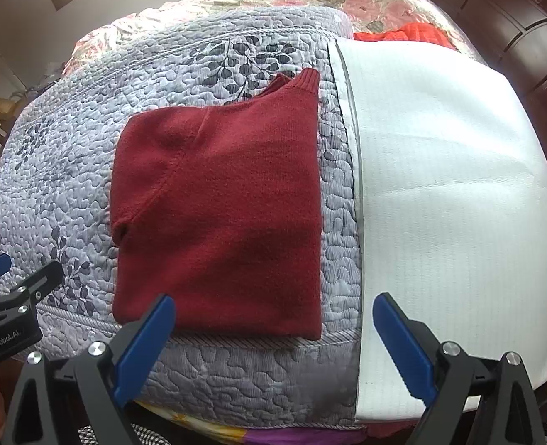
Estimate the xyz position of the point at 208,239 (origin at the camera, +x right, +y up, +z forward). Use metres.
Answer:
(-0.064, -0.016, 0.248)

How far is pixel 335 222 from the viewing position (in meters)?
0.273

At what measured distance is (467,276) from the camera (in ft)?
0.746

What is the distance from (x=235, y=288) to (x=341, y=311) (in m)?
0.115

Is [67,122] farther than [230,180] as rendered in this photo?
Yes

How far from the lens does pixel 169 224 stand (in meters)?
0.250

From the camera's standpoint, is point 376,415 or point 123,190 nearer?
point 376,415

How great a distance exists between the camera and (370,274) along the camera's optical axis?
0.830 ft

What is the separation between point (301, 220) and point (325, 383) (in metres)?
0.191

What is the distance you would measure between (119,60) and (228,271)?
1.441ft

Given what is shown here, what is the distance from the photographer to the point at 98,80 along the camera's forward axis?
343 millimetres

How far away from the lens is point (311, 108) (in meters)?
0.275

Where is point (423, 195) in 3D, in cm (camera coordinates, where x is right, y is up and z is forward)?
(17.7, 3.2, 26.3)

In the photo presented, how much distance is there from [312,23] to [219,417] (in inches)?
24.45

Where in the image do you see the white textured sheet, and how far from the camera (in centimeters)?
(448,205), 25.4 centimeters

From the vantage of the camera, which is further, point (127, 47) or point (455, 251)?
point (127, 47)

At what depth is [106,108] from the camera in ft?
1.118

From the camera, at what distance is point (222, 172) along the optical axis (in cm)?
25.7
